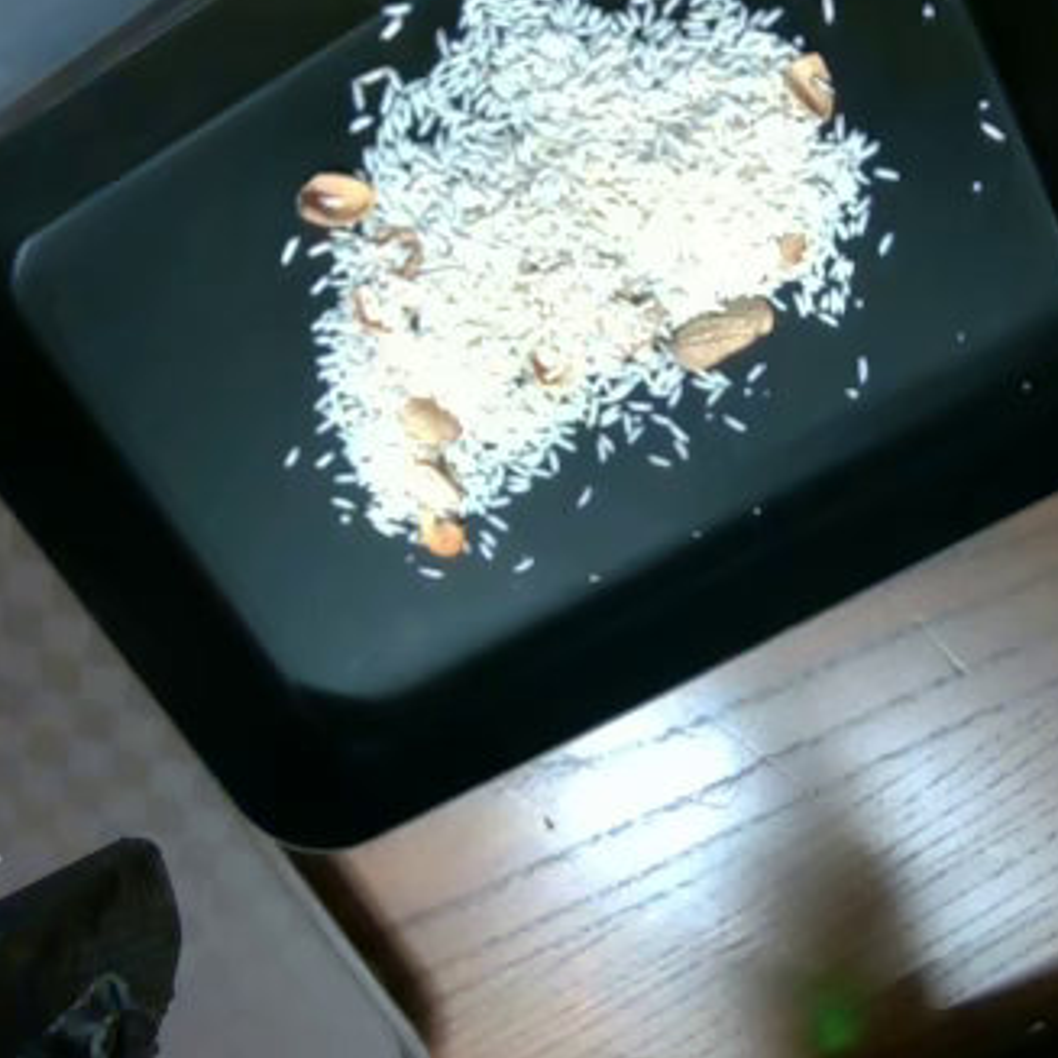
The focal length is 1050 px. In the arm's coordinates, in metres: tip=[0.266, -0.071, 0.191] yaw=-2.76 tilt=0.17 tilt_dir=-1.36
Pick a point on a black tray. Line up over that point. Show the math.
Black tray: pixel (88, 308)
Going straight down, the gripper lands at: (662, 486)
Gap right in the image ≈ -0.151 m
Gap up in the image ≈ 0.048 m
Image right, in the arm's axes = (cos(yaw), sin(yaw)) = (cos(-2.76), sin(-2.76)) = (-0.928, -0.372)
Image up, in the arm's axes = (-sin(yaw), cos(yaw)) = (0.372, -0.928)
Move = gap right · image right + gap up · image up = -0.151 · (-0.928, -0.372) + 0.048 · (0.372, -0.928) = (0.158, 0.012) m
Goal = tip + move = (0.266, -0.071) + (0.158, 0.012) = (0.424, -0.059) m
Distance to move = √(0.158² + 0.012²) = 0.158 m
Lined up to begin with (within 0.02 m)? 0.158 ≥ 0.02, so no
